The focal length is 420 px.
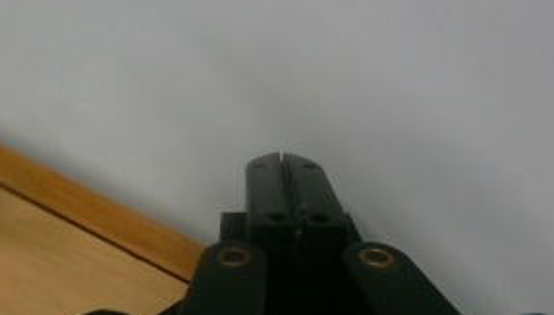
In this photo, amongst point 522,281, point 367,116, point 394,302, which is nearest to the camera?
point 394,302

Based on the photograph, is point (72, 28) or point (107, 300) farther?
point (72, 28)

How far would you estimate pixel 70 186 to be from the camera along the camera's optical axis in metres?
0.099

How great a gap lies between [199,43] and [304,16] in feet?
0.135

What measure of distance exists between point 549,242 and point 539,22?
8.8cm

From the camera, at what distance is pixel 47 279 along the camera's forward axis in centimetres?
8.9

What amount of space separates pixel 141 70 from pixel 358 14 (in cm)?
8.4

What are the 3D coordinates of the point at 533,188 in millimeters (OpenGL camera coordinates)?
(79, -10, -137)

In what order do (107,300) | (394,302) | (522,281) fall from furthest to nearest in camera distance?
(522,281), (107,300), (394,302)

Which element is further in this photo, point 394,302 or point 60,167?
point 60,167

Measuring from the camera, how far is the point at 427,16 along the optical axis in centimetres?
16.7

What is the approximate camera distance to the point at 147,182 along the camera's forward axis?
0.126 meters

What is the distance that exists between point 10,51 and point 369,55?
0.427ft

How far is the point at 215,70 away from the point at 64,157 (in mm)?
58

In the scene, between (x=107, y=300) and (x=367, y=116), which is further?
(x=367, y=116)

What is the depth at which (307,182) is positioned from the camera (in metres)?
0.090

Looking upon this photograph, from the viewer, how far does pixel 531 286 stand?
0.122 meters

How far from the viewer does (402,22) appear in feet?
0.539

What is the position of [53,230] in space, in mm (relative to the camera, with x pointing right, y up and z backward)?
(-53, -17, -94)

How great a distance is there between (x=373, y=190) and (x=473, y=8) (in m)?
0.090

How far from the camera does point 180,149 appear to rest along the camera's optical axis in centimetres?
13.2

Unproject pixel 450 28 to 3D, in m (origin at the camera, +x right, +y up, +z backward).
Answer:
(0.065, 0.048, -0.165)

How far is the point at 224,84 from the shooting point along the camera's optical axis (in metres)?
0.145
